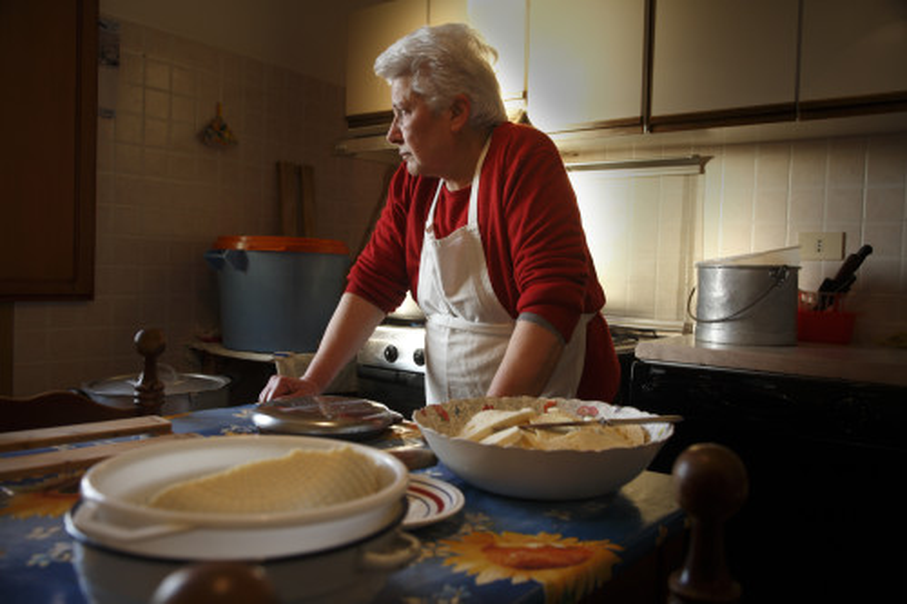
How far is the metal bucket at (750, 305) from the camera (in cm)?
198.0
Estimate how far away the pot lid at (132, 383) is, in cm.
164.5
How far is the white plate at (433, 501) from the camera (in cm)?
71.4
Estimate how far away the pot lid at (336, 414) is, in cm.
100.8
